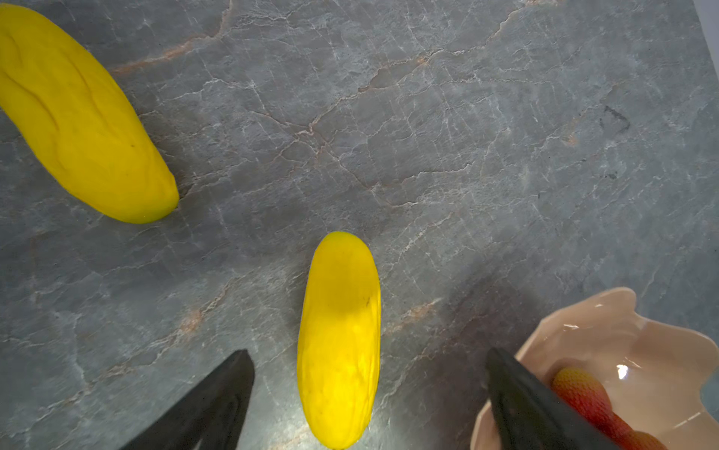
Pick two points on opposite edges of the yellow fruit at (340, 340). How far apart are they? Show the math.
Actual span ≈ 5.0 cm
Endpoints: (298, 339), (380, 342)
Apparent span = √((380 − 298)² + (342 − 339)²) = 82 px
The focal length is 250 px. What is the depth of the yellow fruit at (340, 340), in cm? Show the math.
Distance from the camera = focal length × actual span / apparent span = 250 × 5.0 / 82 = 15.2 cm
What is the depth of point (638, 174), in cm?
29.2
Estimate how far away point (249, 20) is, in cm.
19.9
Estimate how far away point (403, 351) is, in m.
0.202
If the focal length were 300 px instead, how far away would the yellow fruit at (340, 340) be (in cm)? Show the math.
Distance from the camera = focal length × actual span / apparent span = 300 × 5.0 / 82 = 18.3 cm
